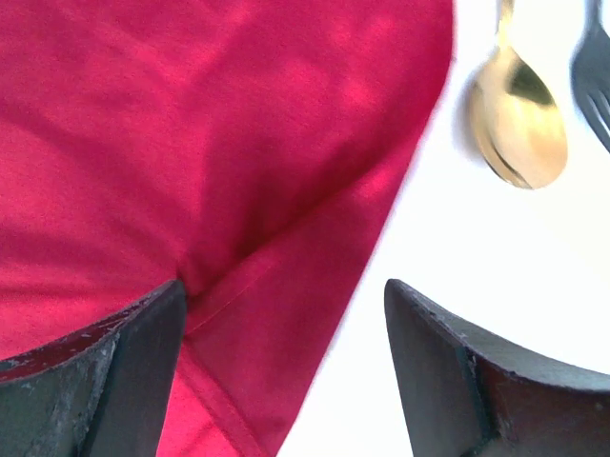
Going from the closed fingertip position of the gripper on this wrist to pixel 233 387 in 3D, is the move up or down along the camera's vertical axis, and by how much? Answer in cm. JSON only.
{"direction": "down", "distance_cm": 4.2}

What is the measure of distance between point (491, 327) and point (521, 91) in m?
0.10

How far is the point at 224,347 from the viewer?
159 millimetres

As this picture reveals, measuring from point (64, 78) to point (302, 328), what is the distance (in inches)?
4.76

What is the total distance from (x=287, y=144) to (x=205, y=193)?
34mm

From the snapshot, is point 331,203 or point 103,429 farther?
point 331,203

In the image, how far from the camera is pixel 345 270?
0.16 m

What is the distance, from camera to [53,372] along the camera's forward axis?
0.07 meters

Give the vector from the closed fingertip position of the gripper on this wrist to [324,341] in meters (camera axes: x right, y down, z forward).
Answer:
(0.015, 0.025, 0.020)

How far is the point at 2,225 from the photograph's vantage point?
131mm

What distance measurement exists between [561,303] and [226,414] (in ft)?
0.53

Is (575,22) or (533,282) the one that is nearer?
(575,22)

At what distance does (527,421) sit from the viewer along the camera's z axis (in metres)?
0.06

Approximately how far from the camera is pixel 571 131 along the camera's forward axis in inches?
7.03

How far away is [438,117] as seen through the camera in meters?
0.16

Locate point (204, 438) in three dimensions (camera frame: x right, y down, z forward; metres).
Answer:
(-0.041, 0.085, 0.165)

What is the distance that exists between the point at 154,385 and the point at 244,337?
0.169ft

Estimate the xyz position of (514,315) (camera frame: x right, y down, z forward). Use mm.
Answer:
(97, 41, 192)

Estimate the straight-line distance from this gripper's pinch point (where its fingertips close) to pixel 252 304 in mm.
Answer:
18

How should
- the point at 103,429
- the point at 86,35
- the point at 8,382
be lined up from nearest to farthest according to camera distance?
the point at 8,382 < the point at 103,429 < the point at 86,35

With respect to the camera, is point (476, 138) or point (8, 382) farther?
point (476, 138)

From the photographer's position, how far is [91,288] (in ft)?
0.47

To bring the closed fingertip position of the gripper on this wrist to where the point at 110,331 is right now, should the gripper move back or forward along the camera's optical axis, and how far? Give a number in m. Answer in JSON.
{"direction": "back", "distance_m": 0.057}

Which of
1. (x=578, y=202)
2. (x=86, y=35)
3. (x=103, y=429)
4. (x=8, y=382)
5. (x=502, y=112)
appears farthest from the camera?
(x=578, y=202)

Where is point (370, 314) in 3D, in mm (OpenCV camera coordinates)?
(27, 36, 173)

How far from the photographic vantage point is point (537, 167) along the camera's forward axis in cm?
15.3

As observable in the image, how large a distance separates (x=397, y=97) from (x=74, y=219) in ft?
0.40
